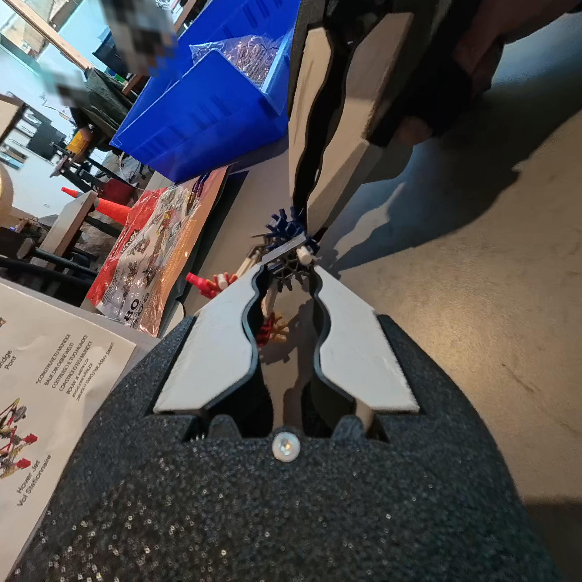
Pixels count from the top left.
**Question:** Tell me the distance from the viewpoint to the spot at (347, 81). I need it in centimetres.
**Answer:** Its depth is about 11.2 centimetres.

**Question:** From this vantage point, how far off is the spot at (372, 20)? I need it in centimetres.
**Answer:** 11.8 centimetres, roughly.

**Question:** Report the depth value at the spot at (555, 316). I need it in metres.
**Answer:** Estimated at 0.105 metres.

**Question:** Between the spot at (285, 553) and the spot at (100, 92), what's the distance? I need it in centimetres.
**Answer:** My estimate is 406.2 centimetres.

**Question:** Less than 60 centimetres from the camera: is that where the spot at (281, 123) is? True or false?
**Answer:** True

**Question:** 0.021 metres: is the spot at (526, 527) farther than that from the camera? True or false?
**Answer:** True

